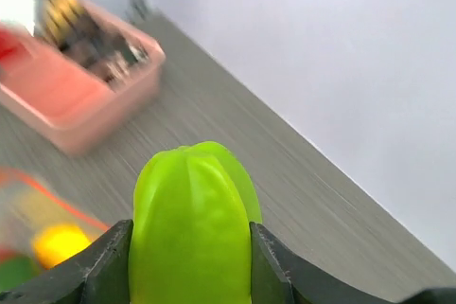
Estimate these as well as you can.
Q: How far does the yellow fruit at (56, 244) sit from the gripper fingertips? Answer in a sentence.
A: From the end effector fingertips to the yellow fruit at (56, 244) it is 33.9 cm.
